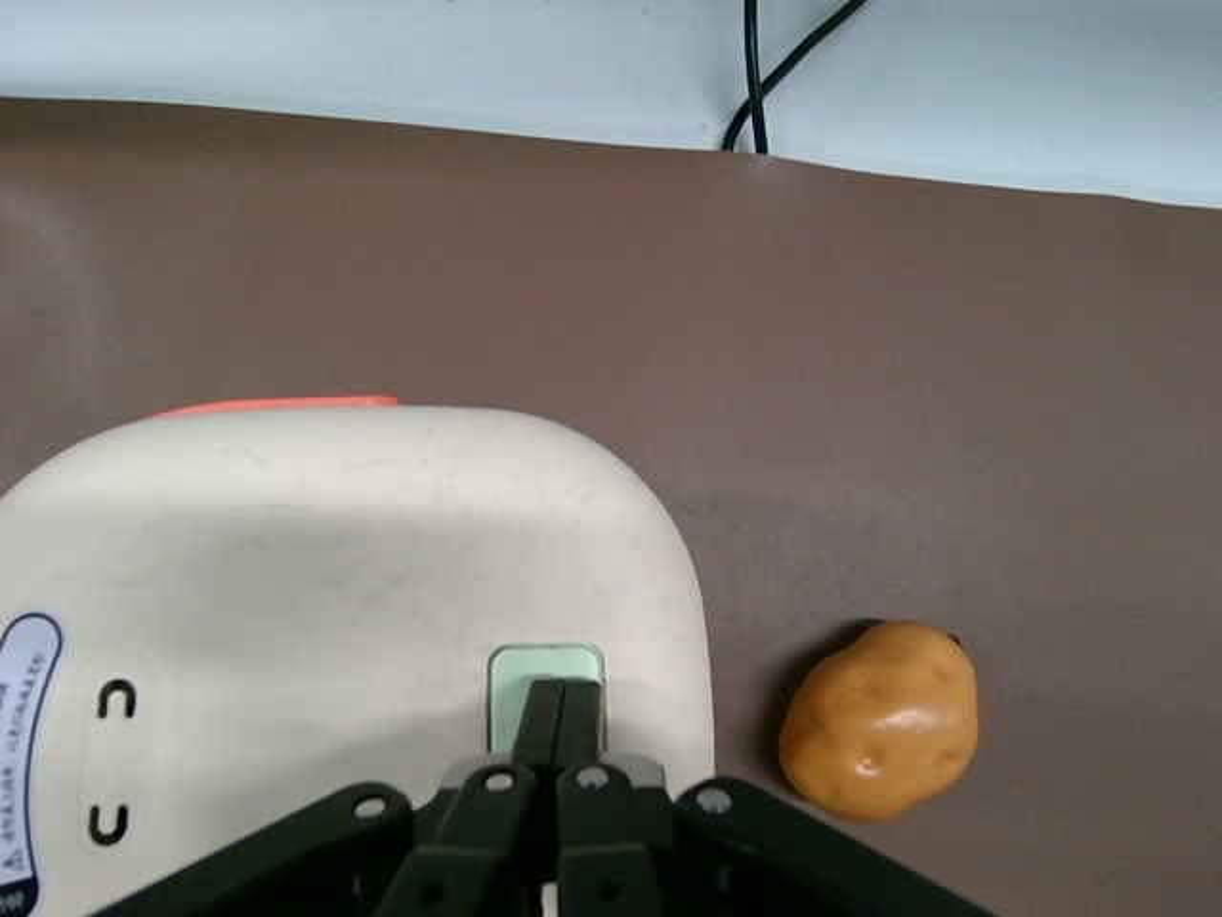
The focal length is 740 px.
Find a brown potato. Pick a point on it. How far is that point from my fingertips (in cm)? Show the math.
Where the fingertips would meet: at (573, 712), depth ≈ 15.5 cm
Brown potato: at (883, 721), depth ≈ 29.5 cm
Forward = object depth - fingertip depth = 29.5 - 15.5 = 14.0 cm
Right of the fingertips ≈ 11.6 cm
Down from the fingertips ≈ 5.2 cm
Total distance = √(forward² + right² + down²) = √(14.0² + 11.6² + 5.2²) = 18.9 cm
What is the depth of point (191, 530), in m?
0.17
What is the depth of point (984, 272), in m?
0.38
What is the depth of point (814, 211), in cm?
38.1
